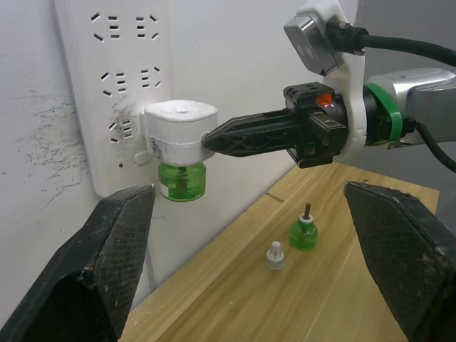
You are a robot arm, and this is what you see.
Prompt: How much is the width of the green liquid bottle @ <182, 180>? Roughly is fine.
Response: 0.04 m

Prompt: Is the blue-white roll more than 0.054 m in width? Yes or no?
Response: not in this picture

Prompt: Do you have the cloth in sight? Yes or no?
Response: no

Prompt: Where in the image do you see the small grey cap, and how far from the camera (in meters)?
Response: <275, 255>, 0.39 m

